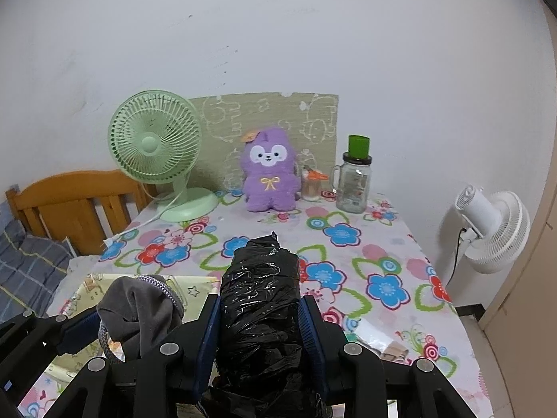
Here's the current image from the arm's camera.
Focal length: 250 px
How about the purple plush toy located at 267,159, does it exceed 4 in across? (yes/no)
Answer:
Yes.
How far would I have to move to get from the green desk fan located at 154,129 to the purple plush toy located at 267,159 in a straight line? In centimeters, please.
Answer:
About 28 cm.
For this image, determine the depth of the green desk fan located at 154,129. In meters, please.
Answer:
About 0.43 m.
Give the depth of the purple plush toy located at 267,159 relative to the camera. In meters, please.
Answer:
About 0.58 m.
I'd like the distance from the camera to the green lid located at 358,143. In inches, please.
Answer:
About 20 in.
